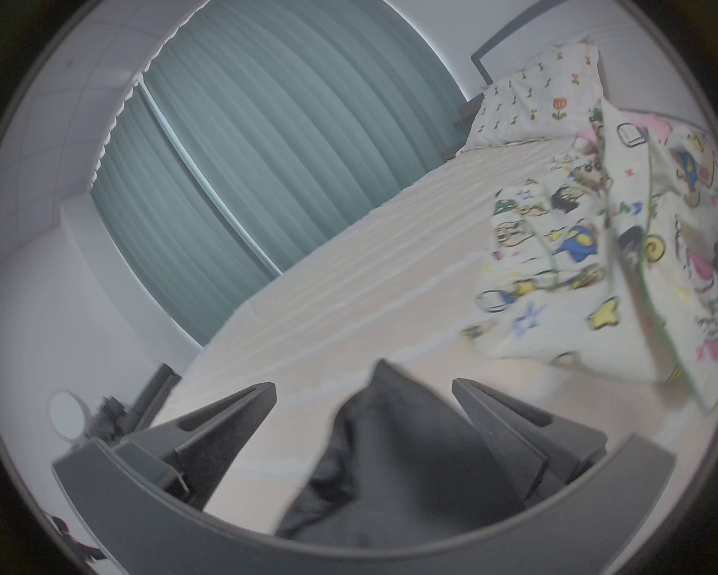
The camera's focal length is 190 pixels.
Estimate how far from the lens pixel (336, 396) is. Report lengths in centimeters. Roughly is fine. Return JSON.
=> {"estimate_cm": 17}
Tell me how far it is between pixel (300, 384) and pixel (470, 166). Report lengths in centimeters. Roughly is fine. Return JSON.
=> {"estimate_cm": 76}
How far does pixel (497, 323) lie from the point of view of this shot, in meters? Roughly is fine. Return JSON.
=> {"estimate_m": 0.11}
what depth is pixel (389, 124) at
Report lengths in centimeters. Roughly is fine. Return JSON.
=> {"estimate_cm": 97}
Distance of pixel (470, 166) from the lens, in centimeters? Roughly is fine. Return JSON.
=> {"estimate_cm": 53}
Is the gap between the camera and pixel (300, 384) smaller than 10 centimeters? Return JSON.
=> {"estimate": false}
